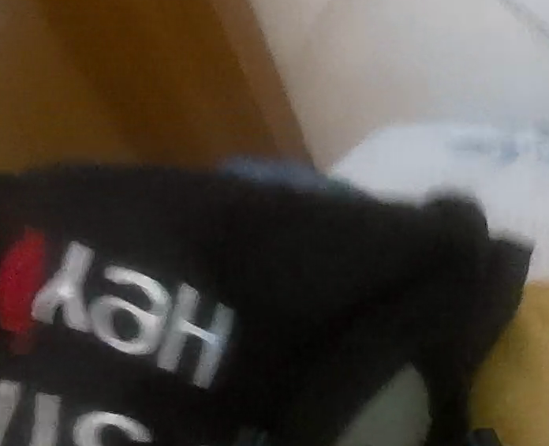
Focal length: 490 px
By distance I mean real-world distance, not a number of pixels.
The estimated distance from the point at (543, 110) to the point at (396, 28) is 18.1 centimeters.
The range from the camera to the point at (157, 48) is 42.0 centimeters.
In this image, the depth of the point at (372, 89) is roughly 51.4 centimeters.
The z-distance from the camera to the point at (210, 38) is 41.5 centimeters.
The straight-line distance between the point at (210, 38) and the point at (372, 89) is 19.1 centimeters.
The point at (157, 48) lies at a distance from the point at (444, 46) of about 27.2 centimeters.
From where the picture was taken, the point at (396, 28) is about 45.1 centimeters away.
